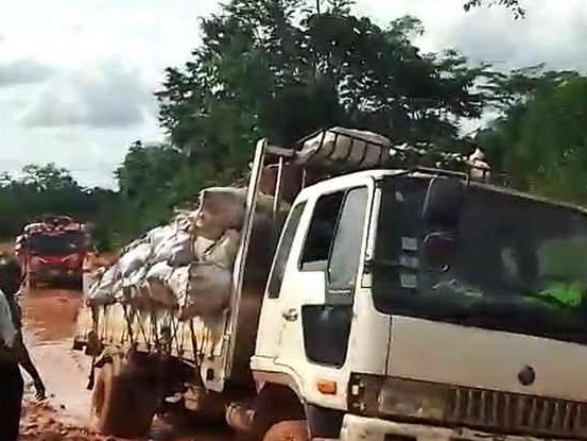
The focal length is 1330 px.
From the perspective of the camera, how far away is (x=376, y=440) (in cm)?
613

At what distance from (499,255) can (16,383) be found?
10.8 ft

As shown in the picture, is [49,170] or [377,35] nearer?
[377,35]

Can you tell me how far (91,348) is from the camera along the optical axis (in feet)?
39.7

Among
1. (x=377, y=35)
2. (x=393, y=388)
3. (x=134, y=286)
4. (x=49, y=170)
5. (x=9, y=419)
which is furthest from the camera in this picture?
(x=49, y=170)

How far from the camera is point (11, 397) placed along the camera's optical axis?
8242 mm

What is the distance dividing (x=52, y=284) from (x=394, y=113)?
10973 millimetres

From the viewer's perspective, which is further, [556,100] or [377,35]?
[377,35]

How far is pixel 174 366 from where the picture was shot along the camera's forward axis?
10.4 metres

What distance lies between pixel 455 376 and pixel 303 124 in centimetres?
2043

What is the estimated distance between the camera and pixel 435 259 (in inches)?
248

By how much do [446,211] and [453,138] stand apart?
59.2 feet

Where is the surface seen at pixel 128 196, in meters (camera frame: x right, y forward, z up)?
(-6.22, 49.94, 0.92)

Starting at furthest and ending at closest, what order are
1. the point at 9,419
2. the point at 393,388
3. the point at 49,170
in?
1. the point at 49,170
2. the point at 9,419
3. the point at 393,388

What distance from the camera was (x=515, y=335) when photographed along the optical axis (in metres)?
6.32

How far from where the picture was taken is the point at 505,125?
79.7 feet

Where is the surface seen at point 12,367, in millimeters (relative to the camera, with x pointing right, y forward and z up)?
(-1739, 8141, -906)

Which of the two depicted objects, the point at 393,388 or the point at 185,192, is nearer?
the point at 393,388

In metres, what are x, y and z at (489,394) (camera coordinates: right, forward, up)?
(0.93, 6.30, -0.82)

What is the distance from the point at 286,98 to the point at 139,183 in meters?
21.9

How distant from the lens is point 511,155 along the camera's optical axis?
21963mm

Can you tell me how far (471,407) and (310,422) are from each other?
2.80 ft

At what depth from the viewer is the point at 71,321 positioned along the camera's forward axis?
2512 cm
